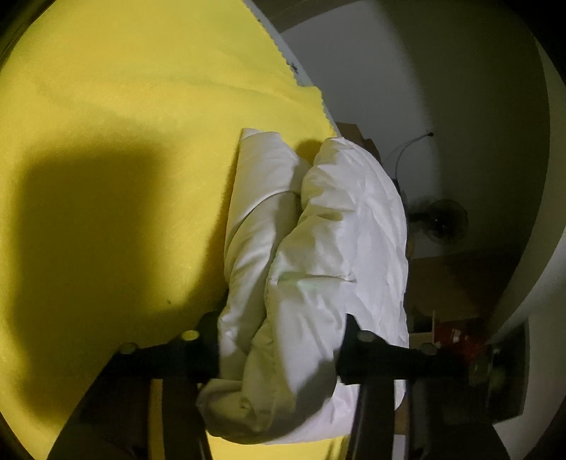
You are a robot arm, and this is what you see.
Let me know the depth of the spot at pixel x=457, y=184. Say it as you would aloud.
One thousand four hundred twelve millimetres.
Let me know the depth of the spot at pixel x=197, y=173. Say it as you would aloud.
One hundred twelve millimetres.
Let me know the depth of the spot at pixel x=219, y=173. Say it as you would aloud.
One hundred twenty-six millimetres.
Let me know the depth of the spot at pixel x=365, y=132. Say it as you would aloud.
One thousand four hundred thirty-five millimetres.
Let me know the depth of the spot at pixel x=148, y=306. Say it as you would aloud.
Eighty-four millimetres.
